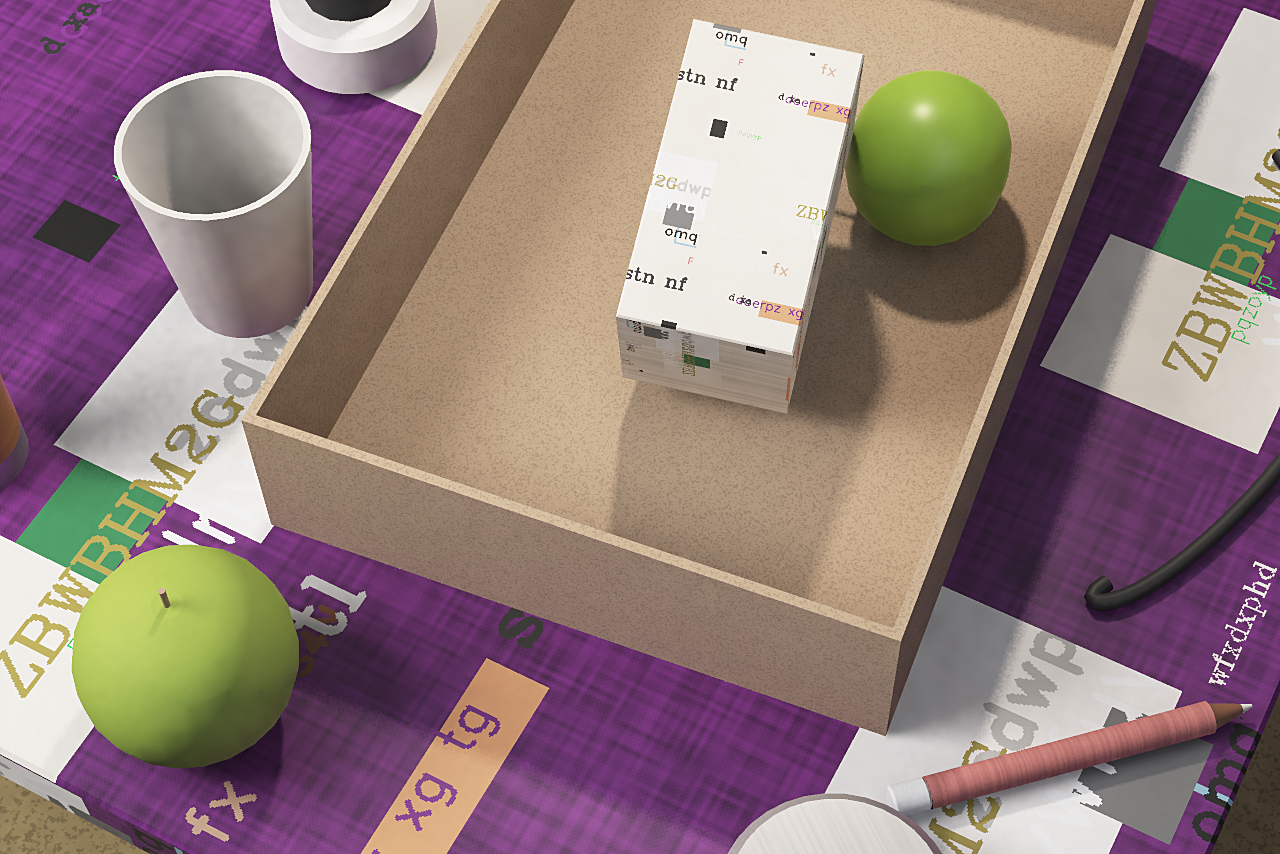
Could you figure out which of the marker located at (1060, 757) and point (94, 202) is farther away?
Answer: Point (94, 202) is further away.
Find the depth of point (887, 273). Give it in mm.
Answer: It's about 993 mm away.
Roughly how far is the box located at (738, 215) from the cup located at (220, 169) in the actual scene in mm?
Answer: Around 237 mm, point to point.
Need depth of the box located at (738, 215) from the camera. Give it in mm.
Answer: It's roughly 883 mm from the lens.
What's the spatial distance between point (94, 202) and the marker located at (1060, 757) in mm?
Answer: Looks like 486 mm.
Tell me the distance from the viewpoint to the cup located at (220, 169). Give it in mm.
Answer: About 978 mm from the camera.
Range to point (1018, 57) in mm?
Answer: It's roughly 1061 mm from the lens.
